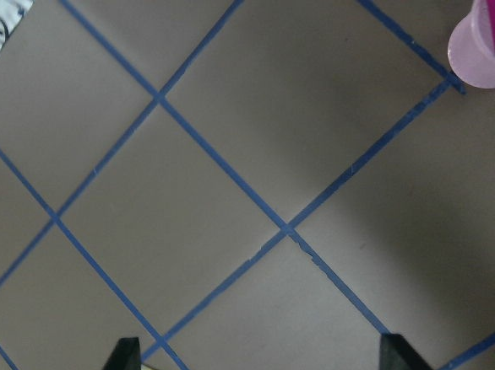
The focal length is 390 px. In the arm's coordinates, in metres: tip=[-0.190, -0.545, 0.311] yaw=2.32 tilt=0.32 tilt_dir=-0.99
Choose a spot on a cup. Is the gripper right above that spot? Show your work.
Cup: at (476, 49)
Spot straight below the gripper: (324, 234)
Gap right in the picture ~ 0.142 m
Gap up in the picture ~ 0.183 m
Picture right, in the arm's axes = (cos(yaw), sin(yaw)) = (cos(2.32), sin(2.32)) = (-0.681, 0.732)
Picture up, in the arm's axes = (-sin(yaw), cos(yaw)) = (-0.732, -0.681)
Move = gap right * picture right + gap up * picture up = 0.142 * (-0.681, 0.732) + 0.183 * (-0.732, -0.681) = (-0.231, -0.021) m
New position = tip + move = (-0.190, -0.545) + (-0.231, -0.021) = (-0.421, -0.566) m
Length of the move = sqrt((-0.231)**2 + (-0.021)**2) = 0.232 m
Lined up (within 0.02 m)? 0.232 >= 0.02, so no
